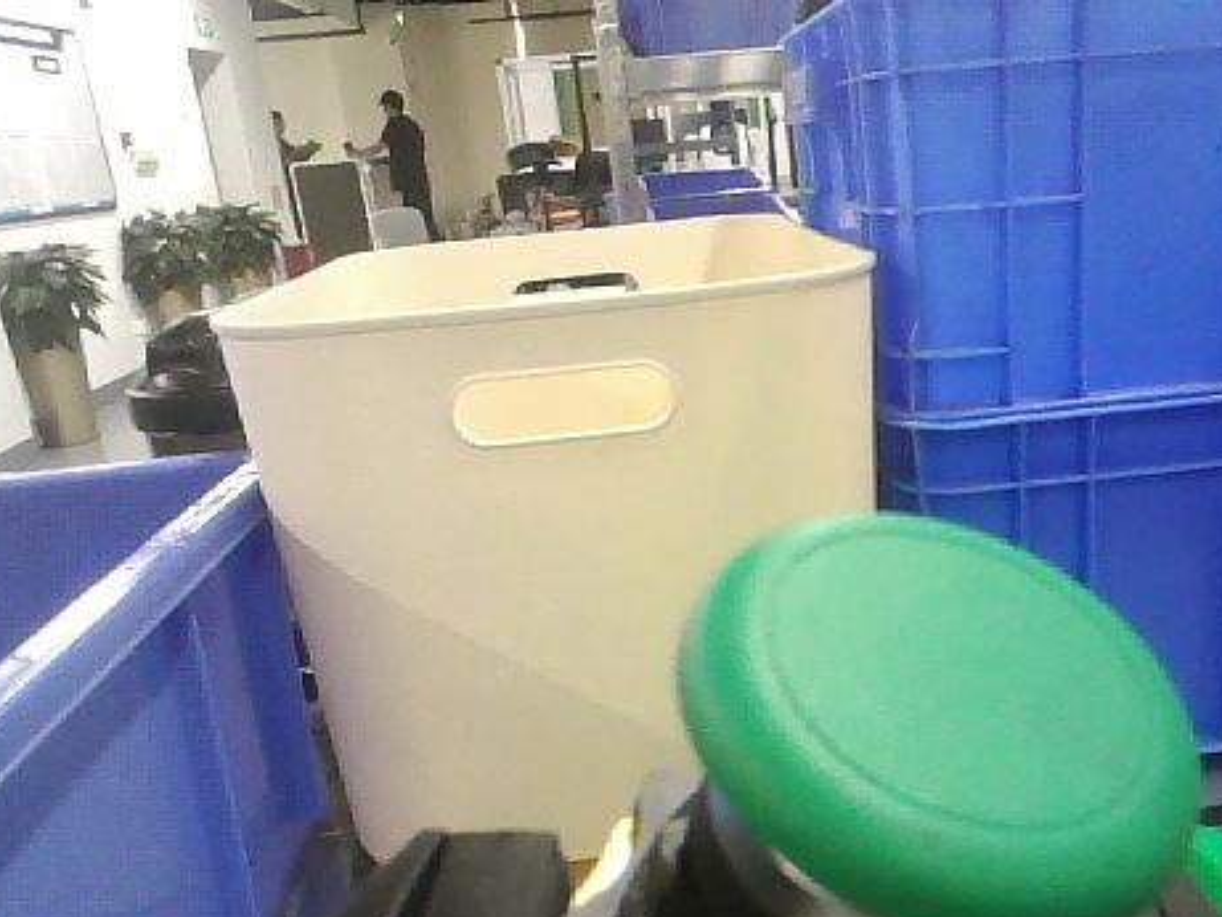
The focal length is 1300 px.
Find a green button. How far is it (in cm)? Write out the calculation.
Location: (923, 714)
Endpoints: (715, 583), (1170, 876)
Size in the image = sqrt((1170 - 715)^2 + (876 - 583)^2) = 541 px
Physical size ≈ 3.6 cm
Distance = focal length * physical size / size in the image = 1300 * 3.6 / 541 = 8.7 cm
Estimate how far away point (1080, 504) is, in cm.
53.3
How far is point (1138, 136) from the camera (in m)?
0.493
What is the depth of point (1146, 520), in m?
0.539
